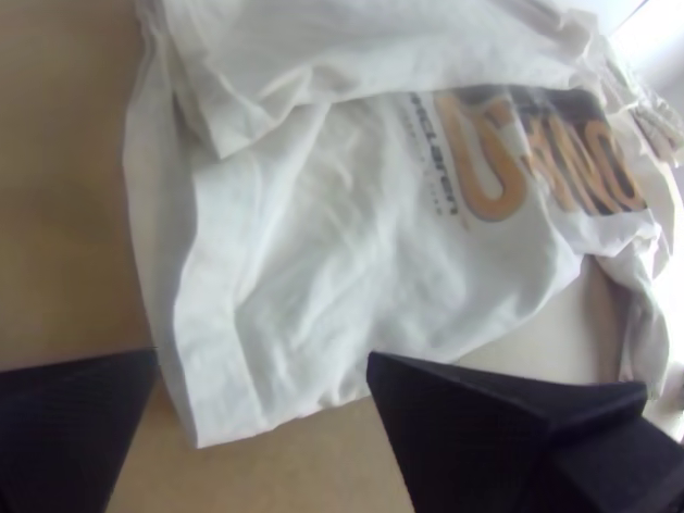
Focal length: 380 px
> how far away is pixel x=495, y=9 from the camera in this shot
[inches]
12.4 inches
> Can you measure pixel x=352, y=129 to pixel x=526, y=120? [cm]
19.6 centimeters
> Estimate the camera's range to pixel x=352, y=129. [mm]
220 millimeters
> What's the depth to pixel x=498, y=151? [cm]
24.5 centimeters
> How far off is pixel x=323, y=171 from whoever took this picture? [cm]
20.2 centimeters
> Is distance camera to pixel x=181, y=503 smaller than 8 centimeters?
Nope
